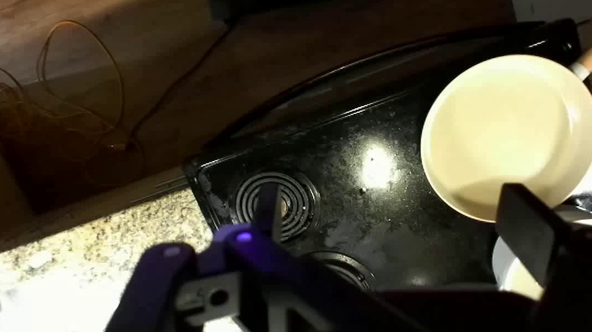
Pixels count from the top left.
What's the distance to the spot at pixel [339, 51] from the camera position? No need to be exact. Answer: 156 cm
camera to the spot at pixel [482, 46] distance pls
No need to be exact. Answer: 72 cm
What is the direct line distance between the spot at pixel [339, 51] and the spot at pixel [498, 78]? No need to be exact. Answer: 96 cm
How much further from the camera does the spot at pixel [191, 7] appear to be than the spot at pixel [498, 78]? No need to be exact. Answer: 93 cm
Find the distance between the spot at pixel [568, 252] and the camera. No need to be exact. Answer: 11 cm
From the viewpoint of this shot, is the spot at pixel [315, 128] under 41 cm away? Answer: No
